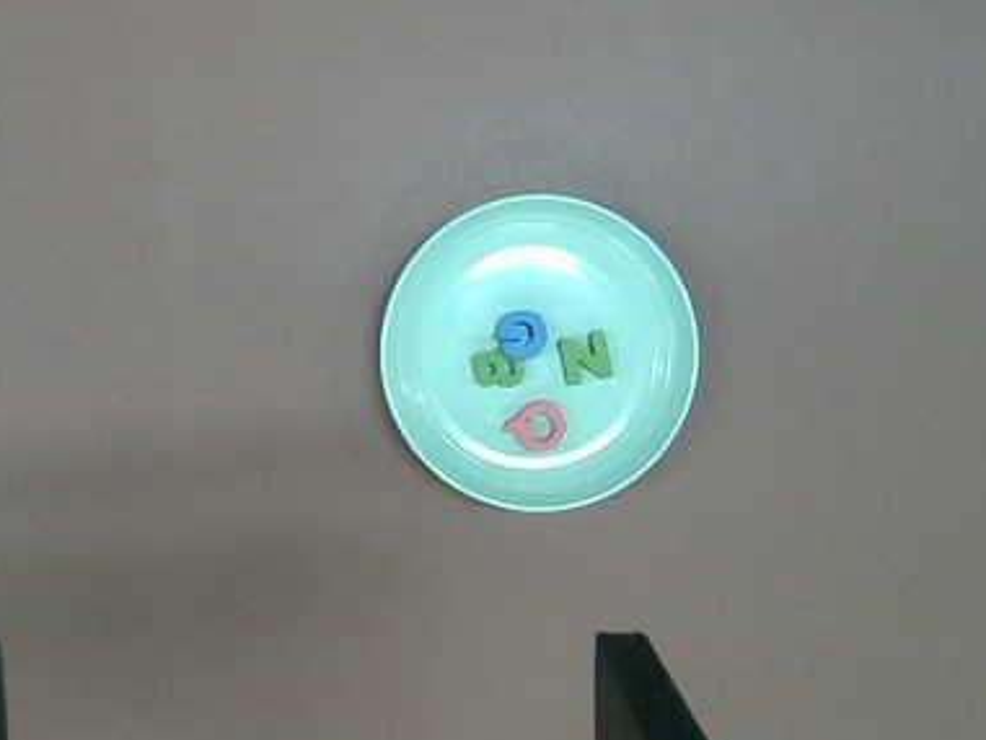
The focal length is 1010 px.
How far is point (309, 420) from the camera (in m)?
0.66
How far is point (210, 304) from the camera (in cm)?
65.6
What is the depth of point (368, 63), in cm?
65.1
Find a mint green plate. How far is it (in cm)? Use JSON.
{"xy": [542, 335], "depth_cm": 64.2}
